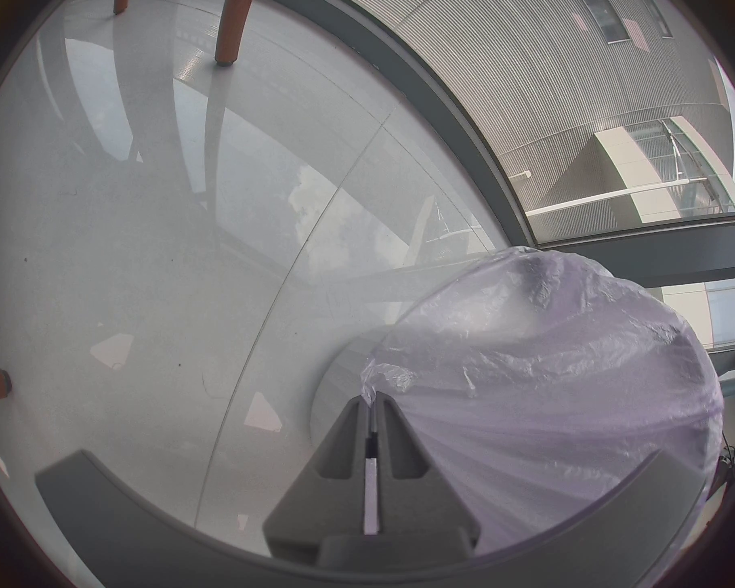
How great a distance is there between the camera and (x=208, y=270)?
0.127 meters

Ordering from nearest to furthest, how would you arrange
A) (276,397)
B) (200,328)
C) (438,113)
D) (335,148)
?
(200,328) → (276,397) → (335,148) → (438,113)

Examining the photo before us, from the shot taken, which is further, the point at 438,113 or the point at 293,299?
the point at 438,113

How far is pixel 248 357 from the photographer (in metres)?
0.140

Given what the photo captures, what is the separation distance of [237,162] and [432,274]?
262 millimetres

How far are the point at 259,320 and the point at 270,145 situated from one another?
15.5cm

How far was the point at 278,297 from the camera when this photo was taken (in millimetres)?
158

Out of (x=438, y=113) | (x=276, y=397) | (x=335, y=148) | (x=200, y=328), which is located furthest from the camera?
(x=438, y=113)

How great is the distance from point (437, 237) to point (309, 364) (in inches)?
9.73

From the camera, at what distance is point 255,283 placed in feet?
0.484

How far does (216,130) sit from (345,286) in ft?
0.607

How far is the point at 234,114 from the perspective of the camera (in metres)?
0.132

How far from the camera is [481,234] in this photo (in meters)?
0.405

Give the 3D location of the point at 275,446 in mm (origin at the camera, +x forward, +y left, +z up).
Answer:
(144, 77, -127)

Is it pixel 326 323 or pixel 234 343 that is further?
pixel 326 323

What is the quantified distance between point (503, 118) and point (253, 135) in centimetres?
49.1

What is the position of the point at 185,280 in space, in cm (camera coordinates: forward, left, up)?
(11.7, 12.6, 0.8)

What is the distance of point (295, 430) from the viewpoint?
16.2 centimetres

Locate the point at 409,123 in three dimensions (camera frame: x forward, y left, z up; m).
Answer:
(0.279, -0.068, 0.278)

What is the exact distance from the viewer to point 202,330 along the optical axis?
0.122 meters

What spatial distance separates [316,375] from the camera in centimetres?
17.4

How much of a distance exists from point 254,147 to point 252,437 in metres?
0.242

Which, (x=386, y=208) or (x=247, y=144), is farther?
(x=386, y=208)
